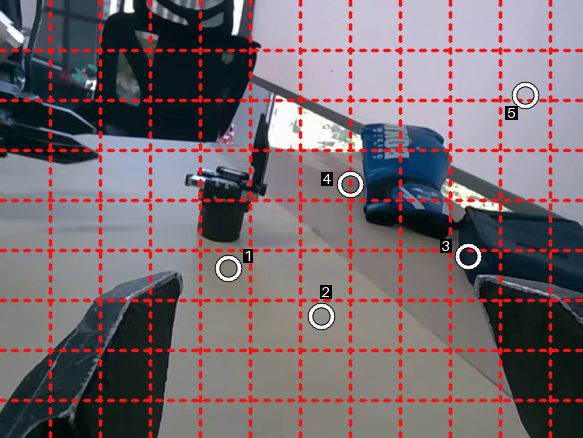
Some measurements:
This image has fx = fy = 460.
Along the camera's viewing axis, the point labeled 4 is 79.7 cm out.
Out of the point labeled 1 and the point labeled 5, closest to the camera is the point labeled 1.
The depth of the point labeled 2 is 38.9 cm.
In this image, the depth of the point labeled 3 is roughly 56.5 cm.
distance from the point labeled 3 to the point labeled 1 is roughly 31.4 cm
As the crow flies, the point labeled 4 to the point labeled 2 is 44.0 cm.
